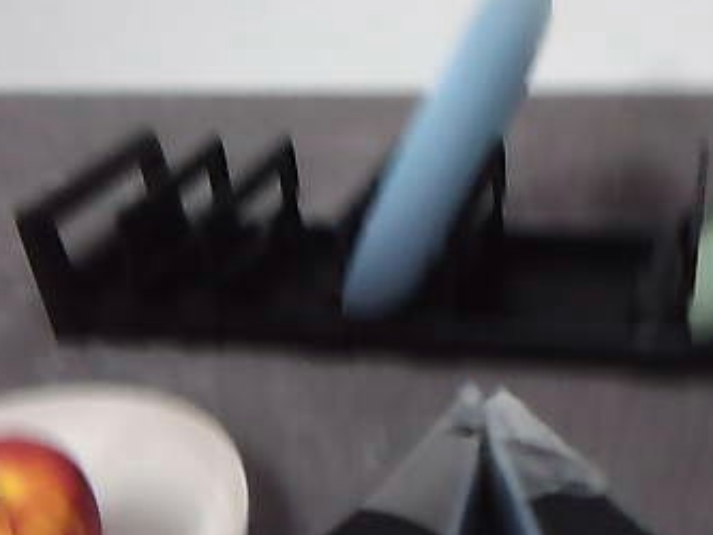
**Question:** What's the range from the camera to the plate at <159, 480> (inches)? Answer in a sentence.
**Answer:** Looking through the camera, the plate at <159, 480> is about 16.6 inches away.

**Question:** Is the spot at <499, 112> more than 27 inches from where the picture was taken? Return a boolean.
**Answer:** False

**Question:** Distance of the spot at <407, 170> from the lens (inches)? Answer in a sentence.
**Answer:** The picture puts the spot at <407, 170> at a depth of 15.2 inches.

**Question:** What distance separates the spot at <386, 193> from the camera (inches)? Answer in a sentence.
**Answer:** From the viewpoint of this photo, the spot at <386, 193> is 15.5 inches away.

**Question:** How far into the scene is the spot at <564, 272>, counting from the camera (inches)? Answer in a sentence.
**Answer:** From the lens, the spot at <564, 272> is about 20.6 inches away.

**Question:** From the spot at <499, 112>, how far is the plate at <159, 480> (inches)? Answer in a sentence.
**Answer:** From the spot at <499, 112> to the plate at <159, 480> it is 8.2 inches.

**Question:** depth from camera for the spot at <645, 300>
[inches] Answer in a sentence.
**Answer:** The spot at <645, 300> has a depth from the camera of 18.3 inches.

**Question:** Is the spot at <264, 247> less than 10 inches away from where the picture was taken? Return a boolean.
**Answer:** False

